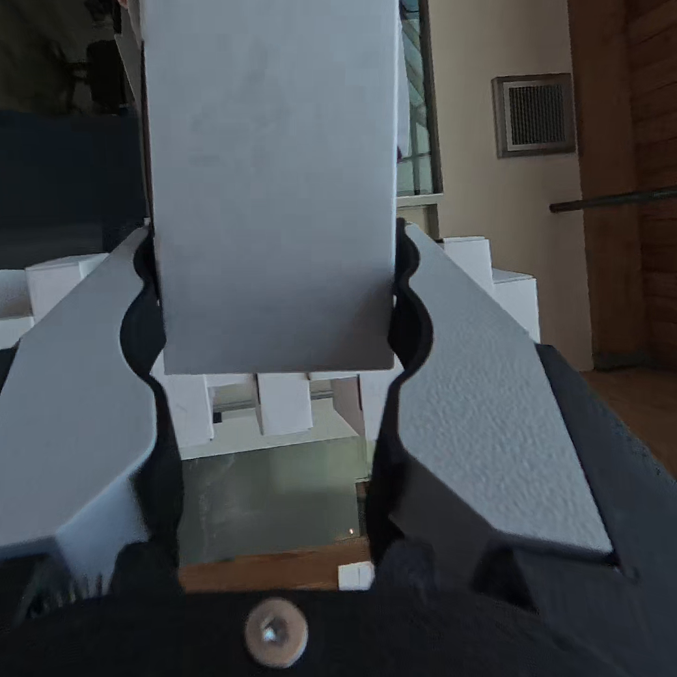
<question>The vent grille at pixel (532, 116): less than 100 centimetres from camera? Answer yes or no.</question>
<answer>No</answer>
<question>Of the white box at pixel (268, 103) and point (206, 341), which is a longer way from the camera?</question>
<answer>Point (206, 341)</answer>
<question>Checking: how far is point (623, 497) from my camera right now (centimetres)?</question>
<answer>7.4 centimetres</answer>
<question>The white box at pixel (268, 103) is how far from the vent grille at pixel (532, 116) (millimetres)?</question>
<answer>2962 millimetres</answer>
